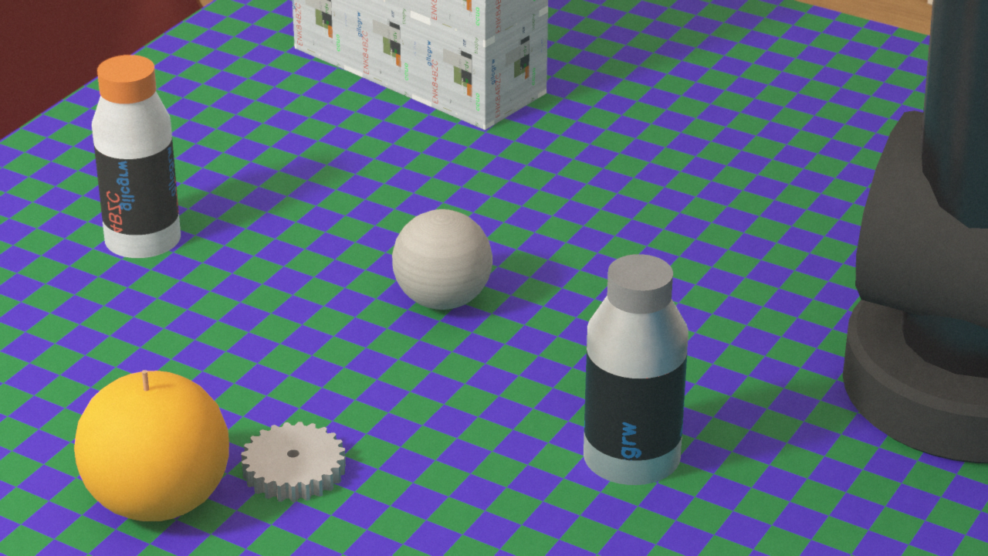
> How much is the distance from the gear near (293,462) to the ball near (442,259)?
distance from the gear near (293,462) to the ball near (442,259) is roughly 5.8 inches
> Where along the depth axis is the ball near (442,259), counting from the camera?
The camera is separated from the ball near (442,259) by 46.3 inches.
> If you measured straight from the spot at pixel (384,38) to the bottle near (134,161) with a ruler, what would you get?
The bottle near (134,161) lies at a distance from the spot at pixel (384,38) of about 9.0 inches.
> Say which is nearer to the lens: the bottle near (134,161) or the spot at pixel (976,137).
Out of the bottle near (134,161) and the spot at pixel (976,137), closest to the camera is the spot at pixel (976,137).
> Estimate how far from the lens the gear near (293,462) is.
In camera coordinates, the gear near (293,462) has a depth of 42.8 inches.
> Range to the spot at pixel (644,329)?
Looking through the camera, the spot at pixel (644,329) is about 41.2 inches away.
> Tell me the distance between the camera and the spot at pixel (384,38).
The picture puts the spot at pixel (384,38) at a depth of 54.6 inches.
> Please report the distance between the lens and the spot at pixel (905,346).
Measured from the camera, the spot at pixel (905,346) is 44.2 inches away.
